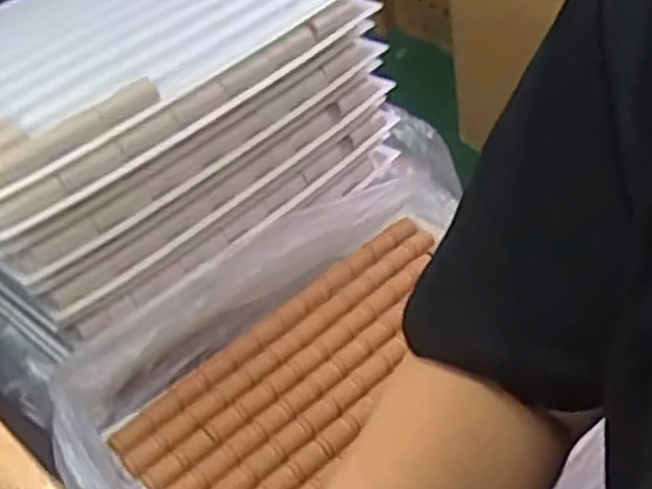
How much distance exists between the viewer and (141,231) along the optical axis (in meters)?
0.748

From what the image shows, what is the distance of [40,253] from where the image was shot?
26.93 inches

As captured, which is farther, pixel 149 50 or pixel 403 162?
pixel 403 162

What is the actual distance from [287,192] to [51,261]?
268 millimetres

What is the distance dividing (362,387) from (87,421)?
24.8 centimetres

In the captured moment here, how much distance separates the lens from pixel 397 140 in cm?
99.2

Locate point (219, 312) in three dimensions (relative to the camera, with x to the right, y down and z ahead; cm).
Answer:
(-10.7, 7.0, 81.8)

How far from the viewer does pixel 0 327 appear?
0.873m

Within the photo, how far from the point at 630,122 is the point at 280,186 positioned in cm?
65.2

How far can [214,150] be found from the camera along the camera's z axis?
30.45 inches

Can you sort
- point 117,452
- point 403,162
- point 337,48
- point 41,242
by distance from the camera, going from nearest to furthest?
1. point 41,242
2. point 117,452
3. point 337,48
4. point 403,162

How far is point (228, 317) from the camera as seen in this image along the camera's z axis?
2.742ft

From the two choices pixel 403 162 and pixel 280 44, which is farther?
pixel 403 162

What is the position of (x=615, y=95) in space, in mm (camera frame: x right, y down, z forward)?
(85, -44, 229)

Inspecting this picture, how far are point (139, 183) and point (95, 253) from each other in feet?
0.239

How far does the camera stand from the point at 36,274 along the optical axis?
0.690 metres

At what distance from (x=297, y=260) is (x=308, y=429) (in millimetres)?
209

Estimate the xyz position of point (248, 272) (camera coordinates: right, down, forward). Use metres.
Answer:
(-0.078, 0.030, 0.820)

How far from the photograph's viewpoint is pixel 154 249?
764mm

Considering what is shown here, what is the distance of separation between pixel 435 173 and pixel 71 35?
1.471ft

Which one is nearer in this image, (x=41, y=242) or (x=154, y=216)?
(x=41, y=242)

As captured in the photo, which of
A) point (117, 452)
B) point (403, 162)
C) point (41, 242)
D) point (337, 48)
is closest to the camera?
point (41, 242)

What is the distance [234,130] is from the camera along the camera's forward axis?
78.2 cm
